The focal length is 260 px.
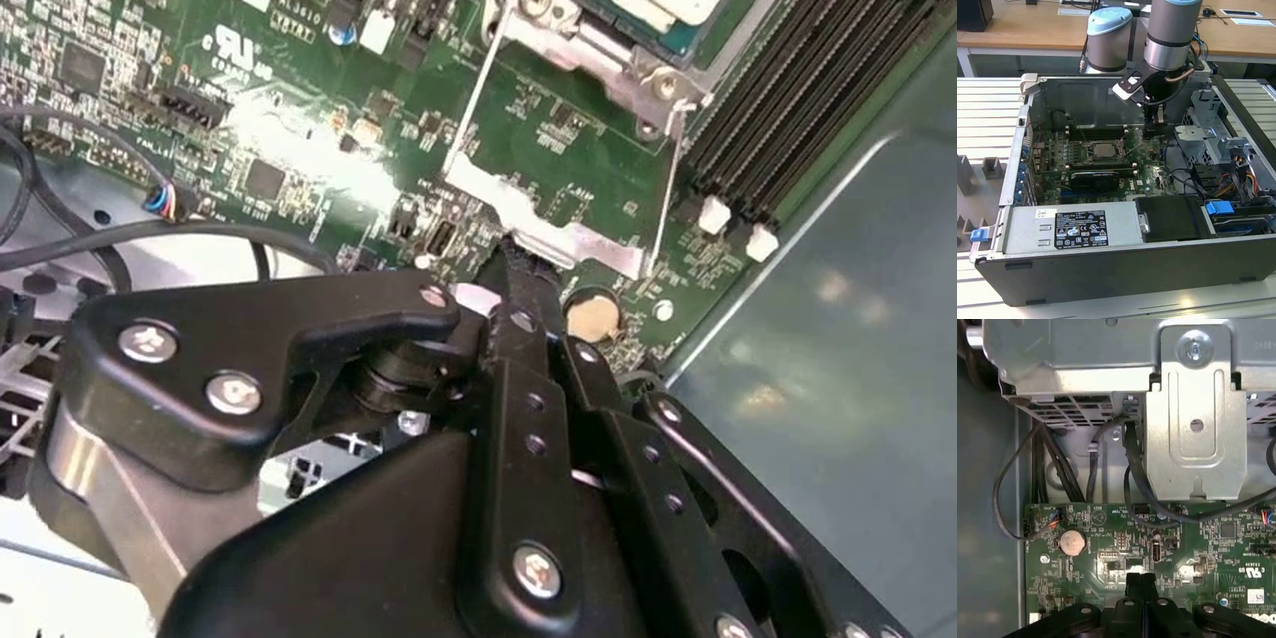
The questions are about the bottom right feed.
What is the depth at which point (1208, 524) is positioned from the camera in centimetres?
20.6

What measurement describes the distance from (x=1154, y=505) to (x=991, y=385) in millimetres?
120

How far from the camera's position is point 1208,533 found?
8.11 inches

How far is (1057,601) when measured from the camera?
21.1cm

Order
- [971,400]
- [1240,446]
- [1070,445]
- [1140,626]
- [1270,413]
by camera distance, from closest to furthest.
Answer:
[1140,626] → [1240,446] → [971,400] → [1270,413] → [1070,445]

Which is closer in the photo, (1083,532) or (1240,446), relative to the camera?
(1240,446)

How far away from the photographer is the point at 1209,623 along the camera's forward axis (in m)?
0.100

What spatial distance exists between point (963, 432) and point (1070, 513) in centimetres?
9.8

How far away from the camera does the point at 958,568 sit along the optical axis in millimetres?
136

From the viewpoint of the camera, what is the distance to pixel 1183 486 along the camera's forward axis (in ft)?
0.414

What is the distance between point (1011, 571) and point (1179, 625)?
0.486 feet

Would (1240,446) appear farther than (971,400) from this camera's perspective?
No

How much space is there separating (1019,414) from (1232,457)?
161mm

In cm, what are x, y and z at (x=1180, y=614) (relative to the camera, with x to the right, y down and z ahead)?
(2.5, 5.2, 9.9)

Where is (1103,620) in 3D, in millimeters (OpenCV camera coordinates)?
(-5, 57, 105)

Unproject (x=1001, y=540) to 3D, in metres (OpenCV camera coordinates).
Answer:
(-0.079, 0.042, 0.183)

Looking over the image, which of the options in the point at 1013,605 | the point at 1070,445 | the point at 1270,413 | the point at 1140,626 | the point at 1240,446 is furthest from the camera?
the point at 1070,445

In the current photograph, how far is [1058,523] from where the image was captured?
0.697 feet

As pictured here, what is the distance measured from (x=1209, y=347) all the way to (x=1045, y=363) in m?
0.080

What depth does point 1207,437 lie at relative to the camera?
0.125 m

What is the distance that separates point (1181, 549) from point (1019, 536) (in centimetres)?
12.7

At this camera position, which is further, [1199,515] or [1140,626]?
[1199,515]

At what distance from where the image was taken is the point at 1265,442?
0.713 ft
